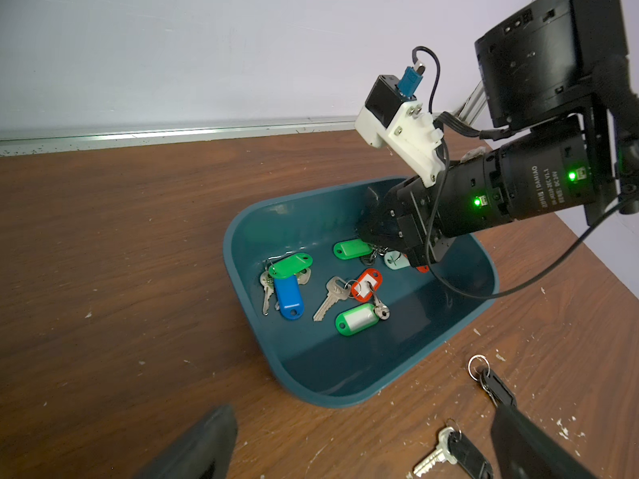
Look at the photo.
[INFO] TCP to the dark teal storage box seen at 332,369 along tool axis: 112 mm
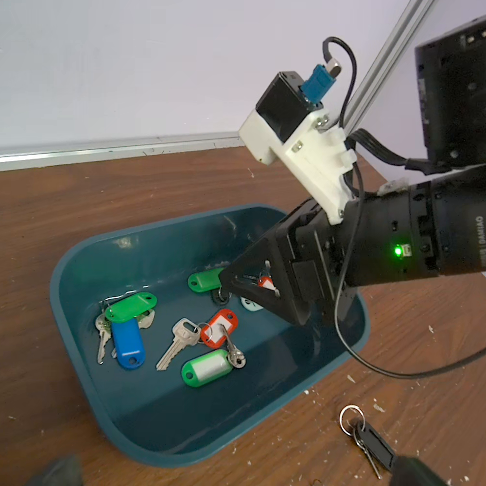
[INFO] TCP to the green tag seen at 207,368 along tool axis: 155 mm
